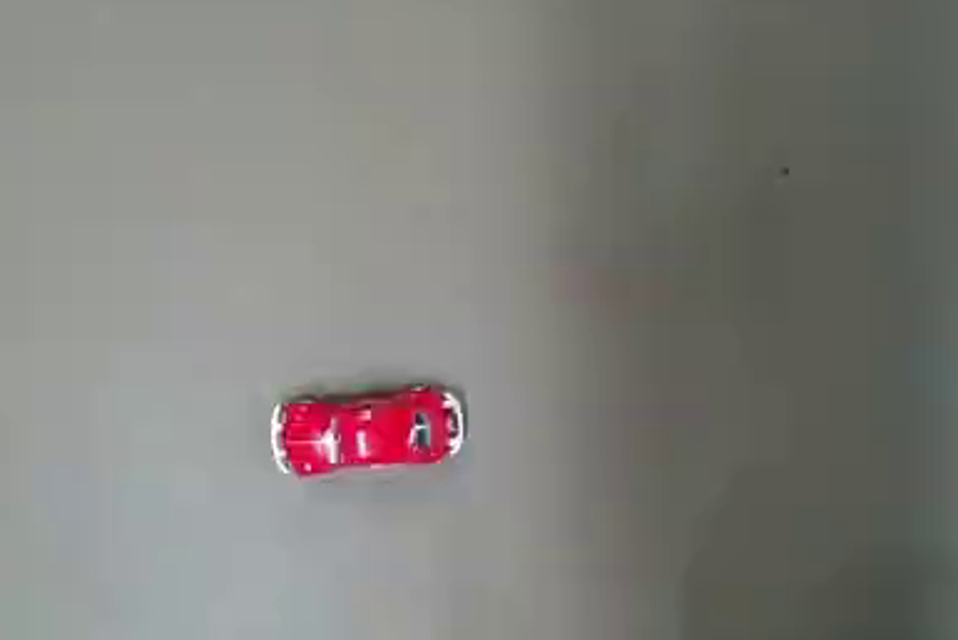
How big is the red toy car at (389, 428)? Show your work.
Real span: about 11.9 cm
Edge pixels: (271, 440), (464, 421)
Span in the image = sqrt((464 - 271)^2 + (440 - 421)^2) = 194 px
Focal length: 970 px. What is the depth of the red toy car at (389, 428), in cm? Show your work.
Depth = focal length * real span / span in the image = 970 * 11.9 / 194 = 59.5 cm
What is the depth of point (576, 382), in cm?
60.8
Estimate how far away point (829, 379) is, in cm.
60.7
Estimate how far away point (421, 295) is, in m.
0.602
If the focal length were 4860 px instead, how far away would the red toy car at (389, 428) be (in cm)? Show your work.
Depth = focal length * real span / span in the image = 4860 * 11.9 / 194 = 298.1 cm
